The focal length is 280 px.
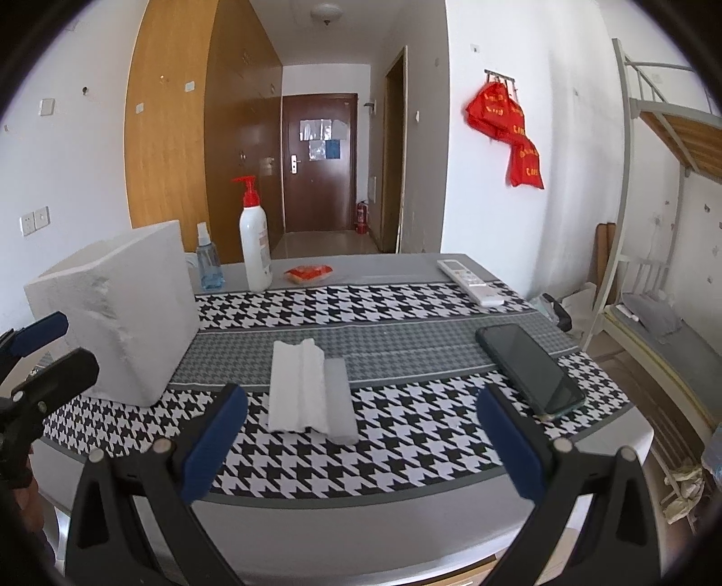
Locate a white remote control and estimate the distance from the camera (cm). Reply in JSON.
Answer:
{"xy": [469, 282], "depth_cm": 45.0}

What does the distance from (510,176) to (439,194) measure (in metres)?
0.421

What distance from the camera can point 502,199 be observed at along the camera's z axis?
1.304 meters

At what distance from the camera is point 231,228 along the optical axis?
165.5 centimetres

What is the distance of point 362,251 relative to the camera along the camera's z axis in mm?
3045

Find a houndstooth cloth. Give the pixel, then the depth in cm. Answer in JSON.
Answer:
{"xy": [406, 311], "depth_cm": 40.2}

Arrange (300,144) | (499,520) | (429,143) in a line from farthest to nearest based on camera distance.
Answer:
(300,144) → (429,143) → (499,520)

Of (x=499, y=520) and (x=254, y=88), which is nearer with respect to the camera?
(x=499, y=520)

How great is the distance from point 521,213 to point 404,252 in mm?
968

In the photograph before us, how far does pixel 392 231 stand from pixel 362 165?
1.372 m

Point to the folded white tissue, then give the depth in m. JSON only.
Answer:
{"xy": [298, 383], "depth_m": 0.253}

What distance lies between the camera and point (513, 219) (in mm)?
1369

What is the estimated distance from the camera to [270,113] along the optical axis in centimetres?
239.4

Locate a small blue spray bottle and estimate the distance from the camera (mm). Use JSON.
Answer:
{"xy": [209, 264], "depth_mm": 447}

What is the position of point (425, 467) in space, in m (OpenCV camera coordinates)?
(0.050, 0.126, 0.187)

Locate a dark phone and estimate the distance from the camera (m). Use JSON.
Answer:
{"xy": [528, 365], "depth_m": 0.271}

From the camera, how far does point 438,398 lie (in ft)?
0.832

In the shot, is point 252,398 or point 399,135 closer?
point 252,398

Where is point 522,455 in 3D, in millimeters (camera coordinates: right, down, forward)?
(49, 45, 65)

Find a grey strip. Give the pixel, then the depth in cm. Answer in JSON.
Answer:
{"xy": [341, 397], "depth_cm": 24.7}

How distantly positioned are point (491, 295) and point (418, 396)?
0.811 ft

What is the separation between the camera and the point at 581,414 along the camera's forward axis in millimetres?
210

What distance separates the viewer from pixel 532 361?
0.277 m
